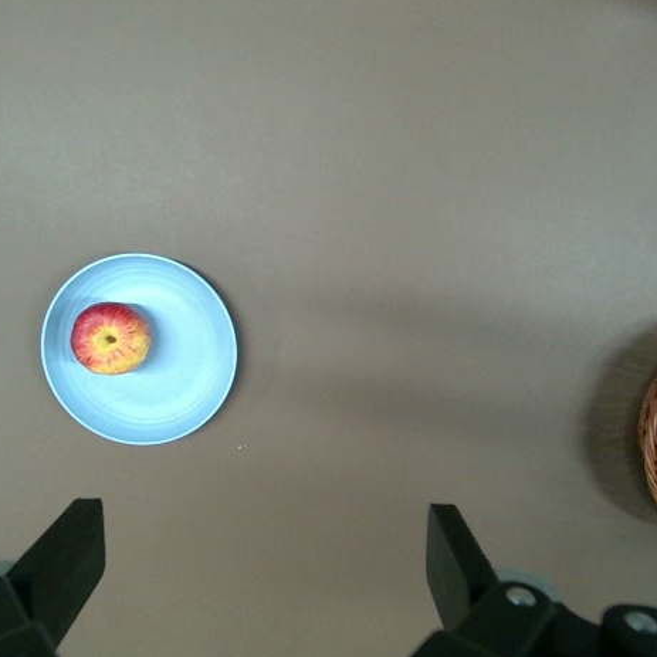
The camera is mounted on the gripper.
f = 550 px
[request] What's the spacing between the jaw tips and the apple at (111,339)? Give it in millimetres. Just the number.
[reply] 391
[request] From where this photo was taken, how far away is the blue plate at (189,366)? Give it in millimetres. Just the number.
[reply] 581
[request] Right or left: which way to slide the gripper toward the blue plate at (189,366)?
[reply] left
